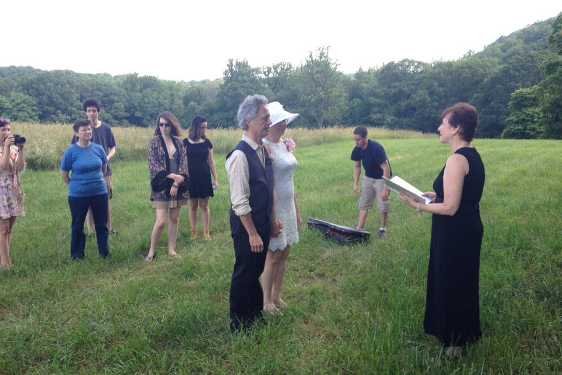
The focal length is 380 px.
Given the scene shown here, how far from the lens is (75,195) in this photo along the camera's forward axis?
5473 millimetres

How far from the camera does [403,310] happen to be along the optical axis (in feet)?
12.0

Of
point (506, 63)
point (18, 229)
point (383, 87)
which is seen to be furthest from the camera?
point (383, 87)

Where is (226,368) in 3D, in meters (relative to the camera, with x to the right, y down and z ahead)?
(-0.43, 1.46, 3.07)

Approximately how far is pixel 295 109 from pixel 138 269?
60.2 m

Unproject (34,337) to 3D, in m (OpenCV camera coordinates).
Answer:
(-2.27, 1.39, 3.53)

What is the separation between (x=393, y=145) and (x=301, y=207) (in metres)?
14.3

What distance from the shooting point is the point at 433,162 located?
13.4 meters

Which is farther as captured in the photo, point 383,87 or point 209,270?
point 383,87

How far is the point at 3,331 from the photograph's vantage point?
360cm

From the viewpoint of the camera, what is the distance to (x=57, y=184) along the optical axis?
10797 millimetres

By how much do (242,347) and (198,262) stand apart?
7.26ft

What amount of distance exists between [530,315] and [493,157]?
1114 centimetres

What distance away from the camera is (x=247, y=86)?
215 feet

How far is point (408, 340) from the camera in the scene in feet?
10.5

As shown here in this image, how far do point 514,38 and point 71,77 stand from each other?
250ft

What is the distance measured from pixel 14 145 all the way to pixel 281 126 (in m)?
3.89

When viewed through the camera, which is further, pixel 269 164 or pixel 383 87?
pixel 383 87

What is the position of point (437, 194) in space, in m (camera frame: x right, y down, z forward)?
(1.22, 0.05, 3.00)

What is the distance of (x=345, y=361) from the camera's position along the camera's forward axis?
3.06m

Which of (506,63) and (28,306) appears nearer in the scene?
(28,306)

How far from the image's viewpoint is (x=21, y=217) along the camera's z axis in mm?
7660

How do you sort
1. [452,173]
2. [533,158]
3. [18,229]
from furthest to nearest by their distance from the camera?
[533,158] > [18,229] > [452,173]
